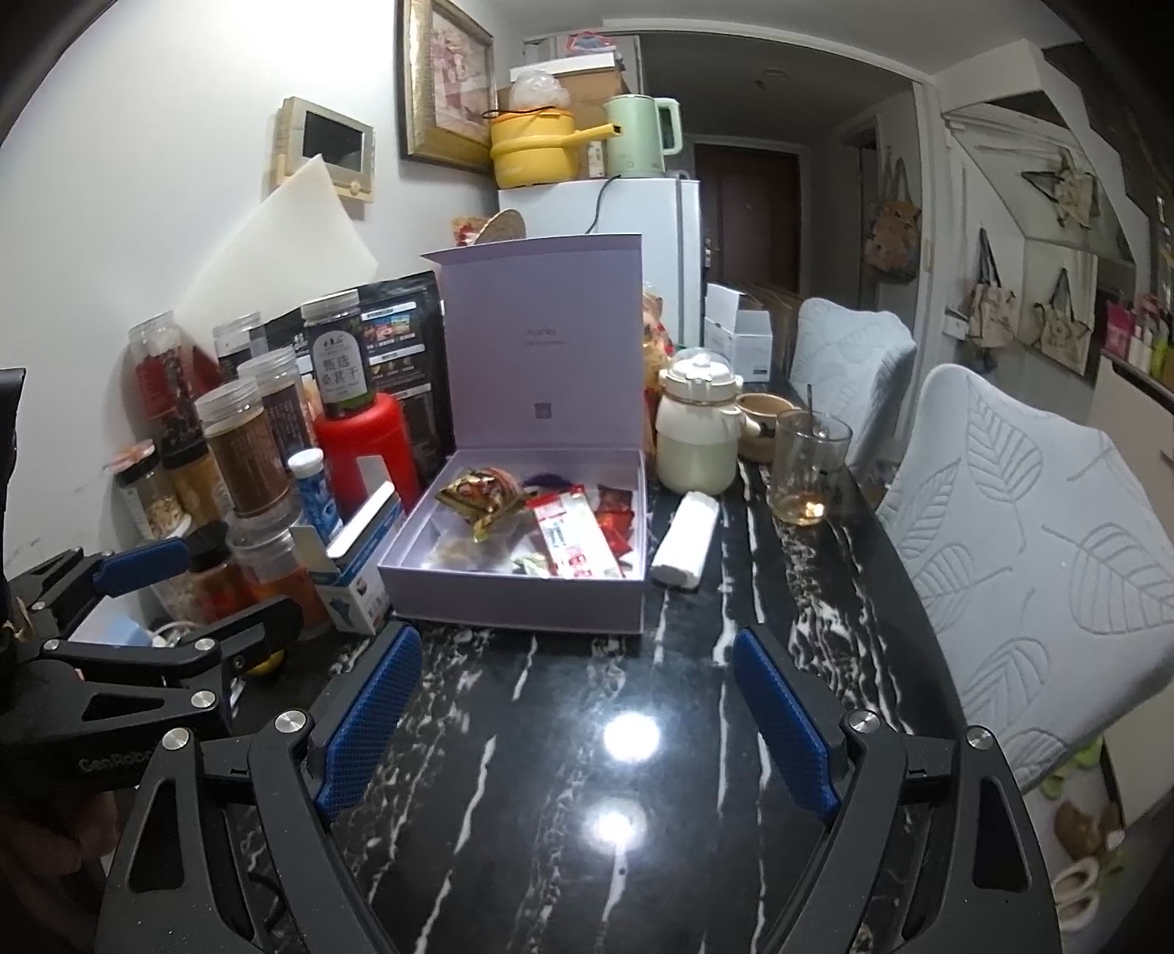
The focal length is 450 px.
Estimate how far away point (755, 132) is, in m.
2.46
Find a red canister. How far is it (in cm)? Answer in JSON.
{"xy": [367, 448], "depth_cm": 39.7}
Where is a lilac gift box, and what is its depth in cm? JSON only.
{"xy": [514, 610], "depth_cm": 35.1}
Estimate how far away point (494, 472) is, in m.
0.41
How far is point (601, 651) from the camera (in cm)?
33.8
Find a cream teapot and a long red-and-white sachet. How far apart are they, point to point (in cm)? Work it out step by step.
Cream teapot: at (698, 434), depth ≈ 46.0 cm
Long red-and-white sachet: at (573, 544), depth ≈ 40.2 cm
Difference across the image ≈ 17.0 cm
Depth difference = 46.0 − 40.2 = 5.8 cm
Distance = √(difference across the image² + depth difference²) = √(17.0² + 5.8²) = 18.0 cm
